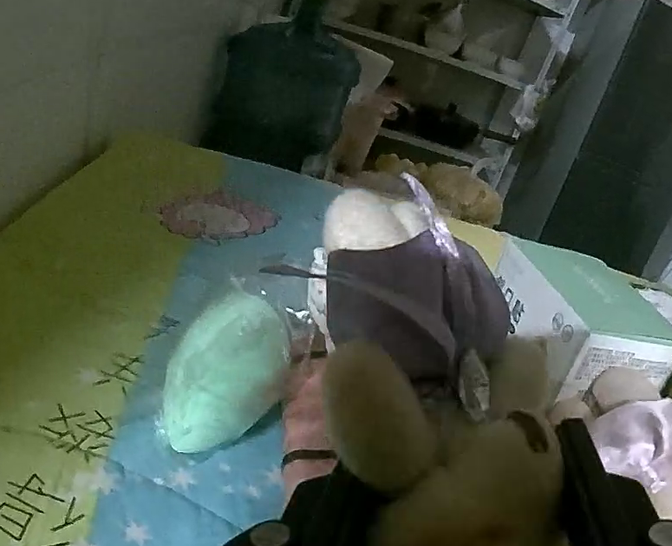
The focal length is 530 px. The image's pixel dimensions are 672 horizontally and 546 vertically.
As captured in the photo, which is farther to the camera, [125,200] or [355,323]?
[125,200]

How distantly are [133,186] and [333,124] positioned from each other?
709mm

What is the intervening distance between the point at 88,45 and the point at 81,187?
0.359 ft

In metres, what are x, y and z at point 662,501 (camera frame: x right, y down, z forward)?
(0.111, 0.082, 0.150)

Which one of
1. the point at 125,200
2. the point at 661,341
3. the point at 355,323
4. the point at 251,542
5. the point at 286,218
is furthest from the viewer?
the point at 286,218

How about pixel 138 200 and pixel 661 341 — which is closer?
pixel 661 341

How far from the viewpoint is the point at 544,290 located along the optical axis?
8.72 inches

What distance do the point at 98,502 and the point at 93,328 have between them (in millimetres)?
91

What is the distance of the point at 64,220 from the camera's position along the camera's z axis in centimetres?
29.1

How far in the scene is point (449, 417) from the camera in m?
0.098

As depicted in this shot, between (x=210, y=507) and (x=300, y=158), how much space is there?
0.902 metres

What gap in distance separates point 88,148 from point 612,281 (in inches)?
16.09

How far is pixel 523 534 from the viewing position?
81mm

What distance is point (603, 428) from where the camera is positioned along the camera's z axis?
6.79 inches

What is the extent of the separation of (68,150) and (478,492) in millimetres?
393

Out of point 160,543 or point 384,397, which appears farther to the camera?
point 160,543

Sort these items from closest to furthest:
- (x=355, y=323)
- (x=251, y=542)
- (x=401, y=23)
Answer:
(x=251, y=542) → (x=355, y=323) → (x=401, y=23)

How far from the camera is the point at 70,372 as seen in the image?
0.190 meters

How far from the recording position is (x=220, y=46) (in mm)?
877

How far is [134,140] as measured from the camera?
445 millimetres

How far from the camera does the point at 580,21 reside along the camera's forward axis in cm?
204.2

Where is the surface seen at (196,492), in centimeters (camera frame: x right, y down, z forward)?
(-4.9, 6.9, 16.0)

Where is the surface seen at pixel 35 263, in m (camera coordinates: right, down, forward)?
(-0.159, -0.006, 0.245)
